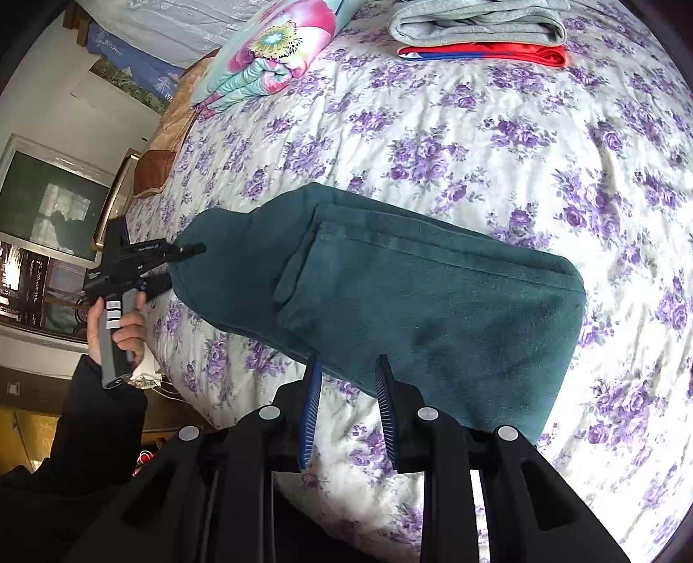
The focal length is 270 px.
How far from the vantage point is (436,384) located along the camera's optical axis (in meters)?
0.154

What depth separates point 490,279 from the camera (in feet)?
0.505

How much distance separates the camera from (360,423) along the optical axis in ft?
0.612

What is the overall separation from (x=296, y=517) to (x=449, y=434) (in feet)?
0.764

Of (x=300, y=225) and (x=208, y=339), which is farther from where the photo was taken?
(x=208, y=339)

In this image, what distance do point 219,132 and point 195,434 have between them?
598mm

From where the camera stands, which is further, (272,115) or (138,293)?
(272,115)

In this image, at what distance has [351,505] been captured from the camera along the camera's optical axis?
162 millimetres

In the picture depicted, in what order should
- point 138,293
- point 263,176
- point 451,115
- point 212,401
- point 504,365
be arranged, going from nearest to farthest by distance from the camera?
point 504,365, point 451,115, point 138,293, point 212,401, point 263,176

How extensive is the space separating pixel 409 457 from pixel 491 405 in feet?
0.327

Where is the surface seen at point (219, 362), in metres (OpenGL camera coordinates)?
(-0.154, -0.097, -0.290)

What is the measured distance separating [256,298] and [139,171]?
0.805 m

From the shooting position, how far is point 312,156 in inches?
11.79

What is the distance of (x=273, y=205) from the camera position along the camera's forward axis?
0.934 feet

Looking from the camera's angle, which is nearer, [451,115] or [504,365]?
[504,365]

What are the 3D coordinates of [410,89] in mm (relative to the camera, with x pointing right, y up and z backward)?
(74, 226, -249)

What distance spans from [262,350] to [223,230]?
169mm

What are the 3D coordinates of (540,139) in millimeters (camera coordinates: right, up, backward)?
(166, 125, -162)

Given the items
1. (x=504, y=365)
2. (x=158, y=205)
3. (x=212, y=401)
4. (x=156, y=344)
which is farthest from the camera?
(x=158, y=205)

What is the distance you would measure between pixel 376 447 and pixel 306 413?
0.131 meters

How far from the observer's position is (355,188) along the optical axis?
0.256 m

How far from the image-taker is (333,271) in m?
0.225

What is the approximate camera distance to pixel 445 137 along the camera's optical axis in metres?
0.212
